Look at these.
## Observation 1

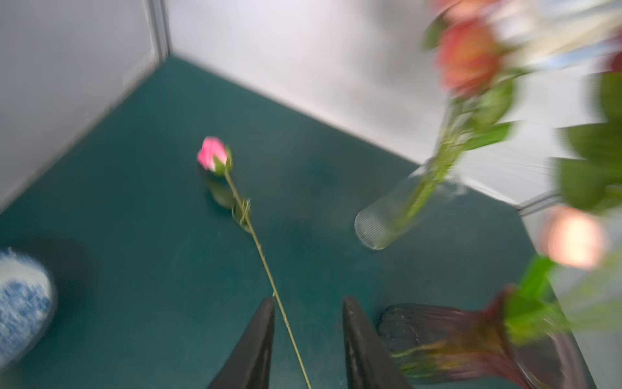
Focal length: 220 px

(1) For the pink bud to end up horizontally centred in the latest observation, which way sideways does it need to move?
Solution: right
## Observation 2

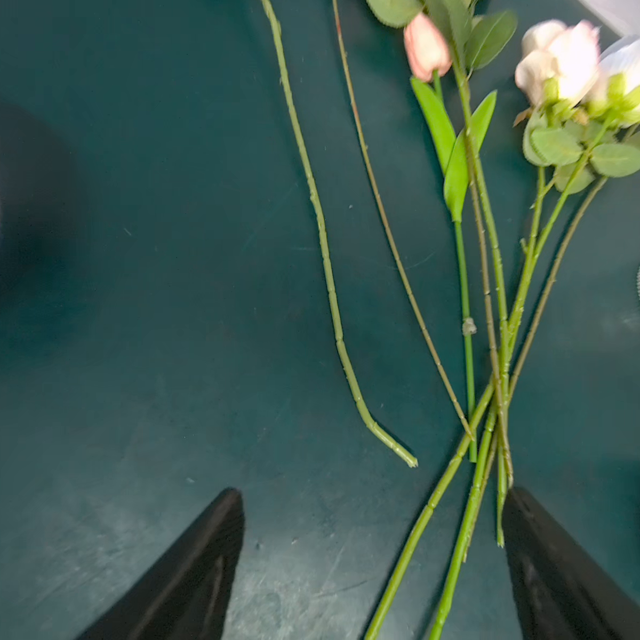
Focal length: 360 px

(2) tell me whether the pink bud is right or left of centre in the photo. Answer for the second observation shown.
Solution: right
